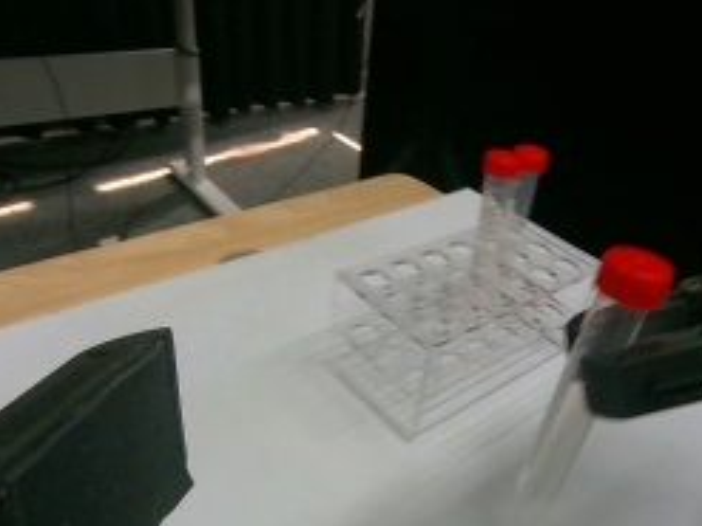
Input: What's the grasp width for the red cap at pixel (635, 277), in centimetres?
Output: 2.0
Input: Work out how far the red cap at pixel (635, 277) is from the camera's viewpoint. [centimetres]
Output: 17.7
